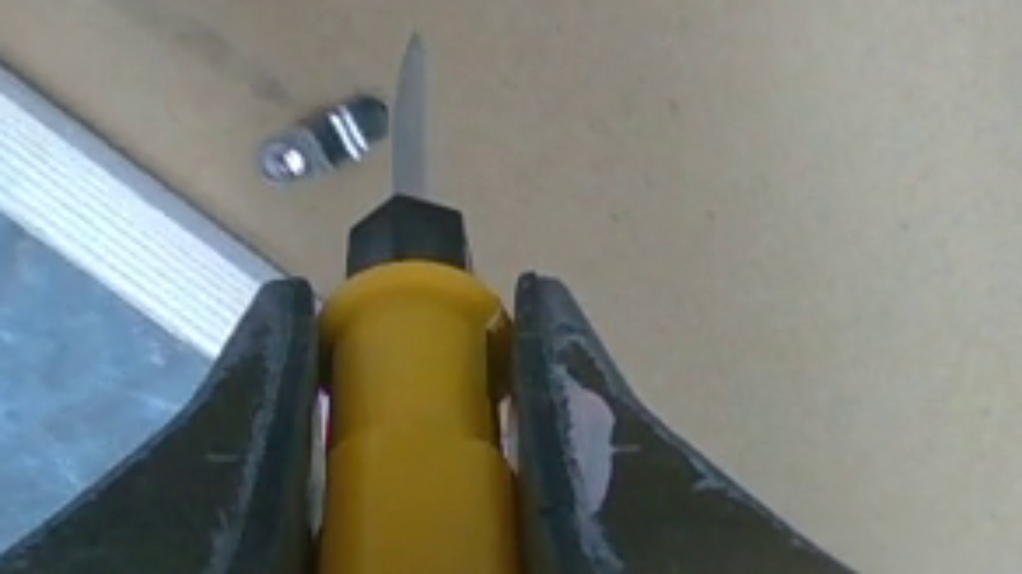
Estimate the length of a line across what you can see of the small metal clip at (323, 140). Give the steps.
True span ≈ 2.1 cm
Edge pixels: (259, 167), (386, 116)
Span in the image = √((386 - 259)² + (167 - 116)²) = 137 px
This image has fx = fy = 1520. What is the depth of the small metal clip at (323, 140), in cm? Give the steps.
Depth = focal length × true span / span in the image = 1520 × 2.1 / 137 = 23.3 cm
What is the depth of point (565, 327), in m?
0.125
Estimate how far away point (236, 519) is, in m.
0.088
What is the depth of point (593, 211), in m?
0.245
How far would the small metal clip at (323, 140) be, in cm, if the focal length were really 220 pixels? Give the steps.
Depth = focal length × true span / span in the image = 220 × 2.1 / 137 = 3.4 cm
